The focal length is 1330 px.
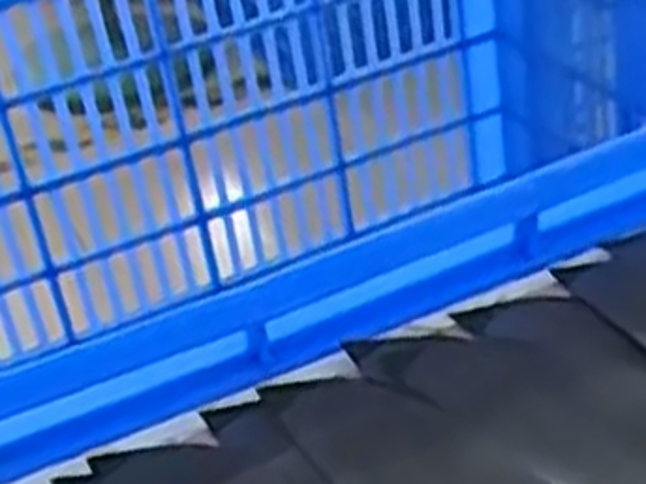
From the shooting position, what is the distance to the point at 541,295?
18.82 inches

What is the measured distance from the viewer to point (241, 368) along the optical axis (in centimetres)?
46.8

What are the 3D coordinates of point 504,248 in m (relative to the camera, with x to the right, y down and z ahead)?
(0.068, 0.003, 0.500)

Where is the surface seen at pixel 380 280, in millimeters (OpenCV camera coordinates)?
(21, 14, 479)

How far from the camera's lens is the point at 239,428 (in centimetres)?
43.1

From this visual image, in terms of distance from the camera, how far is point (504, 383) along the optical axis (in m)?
0.419

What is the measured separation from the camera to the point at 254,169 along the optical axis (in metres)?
0.970

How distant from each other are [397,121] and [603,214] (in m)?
0.497

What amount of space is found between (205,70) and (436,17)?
181mm

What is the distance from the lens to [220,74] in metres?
0.919

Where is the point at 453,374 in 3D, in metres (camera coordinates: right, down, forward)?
(0.043, 0.044, 0.433)

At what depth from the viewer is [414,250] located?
1.593 feet

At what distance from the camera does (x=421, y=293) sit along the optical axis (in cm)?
49.4

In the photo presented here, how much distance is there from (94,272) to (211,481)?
53.8cm

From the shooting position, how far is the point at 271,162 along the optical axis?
38.04 inches
